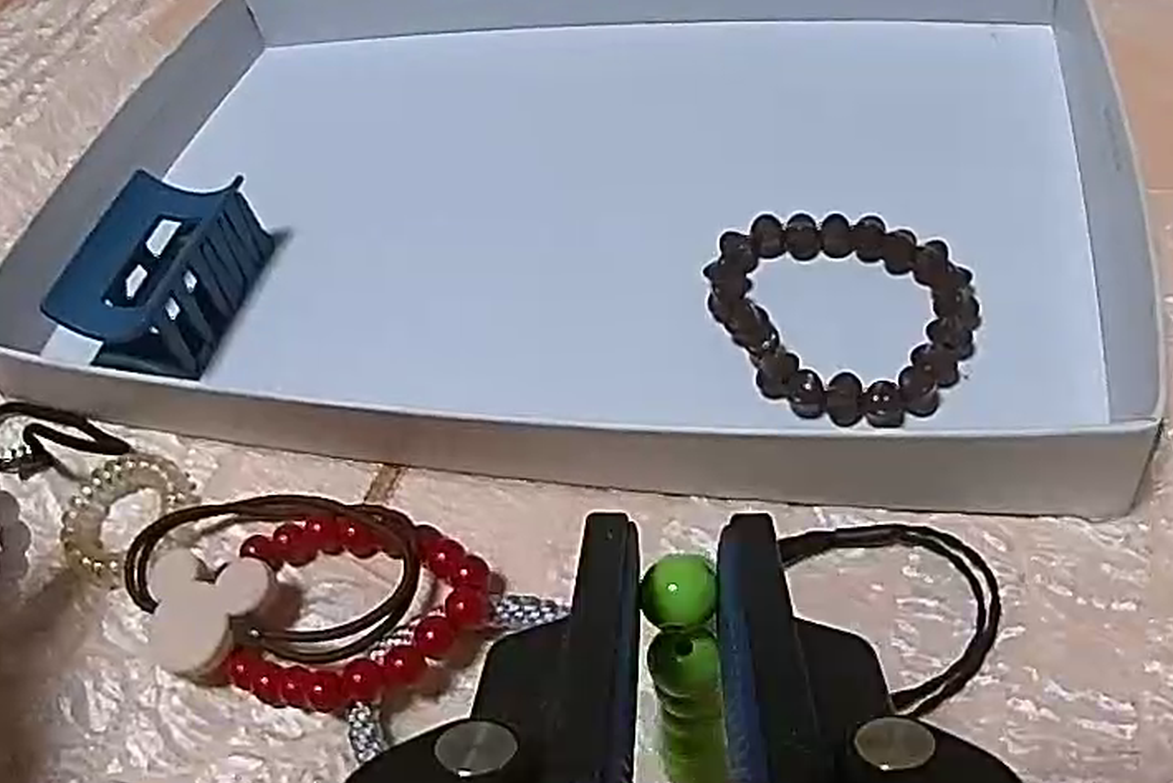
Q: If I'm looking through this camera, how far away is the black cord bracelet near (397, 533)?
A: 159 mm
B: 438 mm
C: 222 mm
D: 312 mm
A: C
